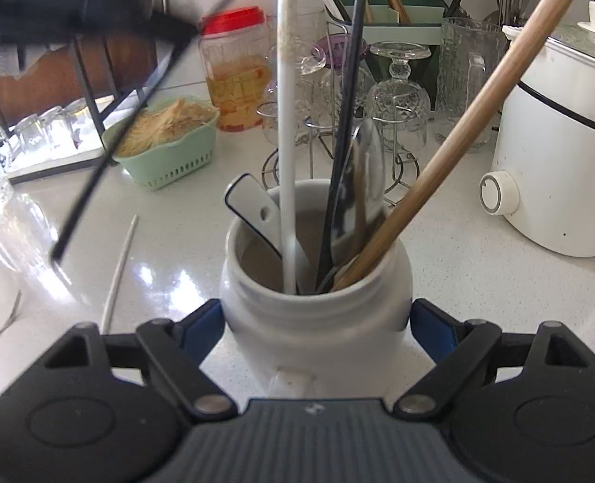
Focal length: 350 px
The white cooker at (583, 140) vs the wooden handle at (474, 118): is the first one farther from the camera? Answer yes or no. Yes.
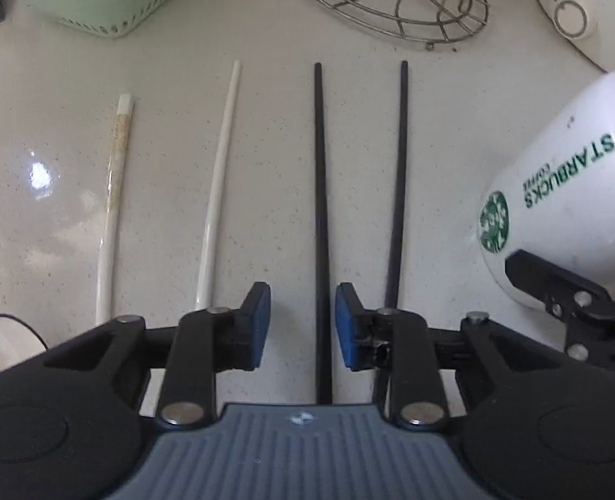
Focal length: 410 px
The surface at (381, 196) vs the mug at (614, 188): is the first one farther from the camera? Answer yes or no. Yes.
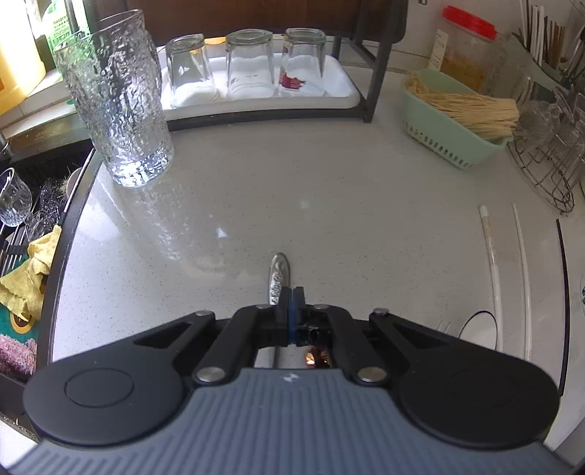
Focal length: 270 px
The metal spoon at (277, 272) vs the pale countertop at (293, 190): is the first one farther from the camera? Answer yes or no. No.
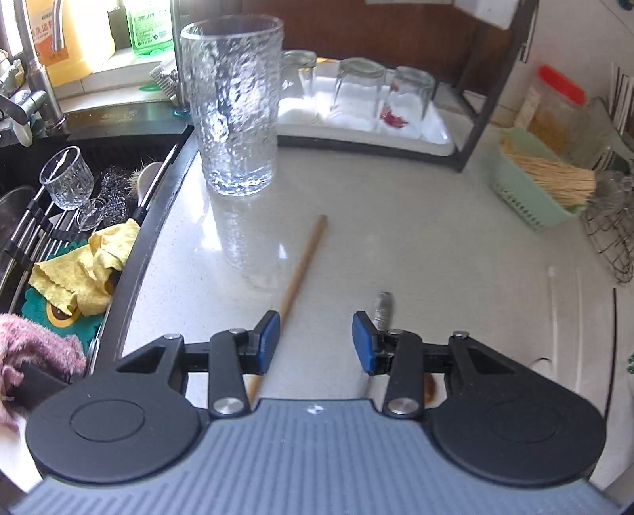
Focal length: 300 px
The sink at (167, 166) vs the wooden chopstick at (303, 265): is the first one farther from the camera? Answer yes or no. Yes.
